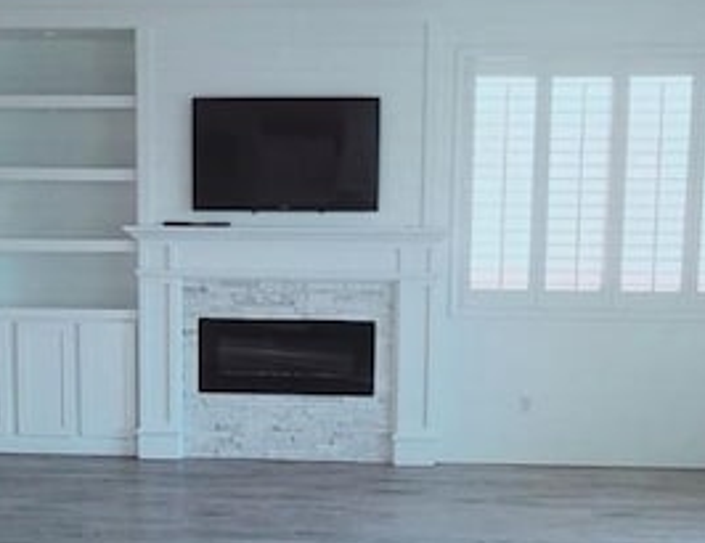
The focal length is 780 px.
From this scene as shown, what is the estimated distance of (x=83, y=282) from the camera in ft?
16.7

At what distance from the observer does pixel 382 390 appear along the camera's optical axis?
496 cm

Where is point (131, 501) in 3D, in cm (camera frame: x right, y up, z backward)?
(-122, -124, -424)

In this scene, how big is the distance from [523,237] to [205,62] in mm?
2221

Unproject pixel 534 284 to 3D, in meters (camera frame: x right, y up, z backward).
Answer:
(1.07, -0.05, -4.96)

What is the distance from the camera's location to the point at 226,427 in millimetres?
4931

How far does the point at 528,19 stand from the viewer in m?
4.70

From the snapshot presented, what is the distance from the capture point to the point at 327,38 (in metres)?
4.63

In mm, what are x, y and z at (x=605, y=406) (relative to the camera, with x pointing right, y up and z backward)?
(1495, -789, -5072)

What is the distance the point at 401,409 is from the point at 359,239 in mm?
1073

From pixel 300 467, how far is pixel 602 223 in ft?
7.70

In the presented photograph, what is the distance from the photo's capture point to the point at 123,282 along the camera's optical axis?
5.13m

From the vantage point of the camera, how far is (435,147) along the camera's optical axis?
188 inches

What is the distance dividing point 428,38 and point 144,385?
108 inches

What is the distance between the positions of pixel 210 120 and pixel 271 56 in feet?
1.78

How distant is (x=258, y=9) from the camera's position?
4544 millimetres

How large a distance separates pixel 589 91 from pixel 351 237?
1671 millimetres

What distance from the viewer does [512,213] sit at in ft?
16.0
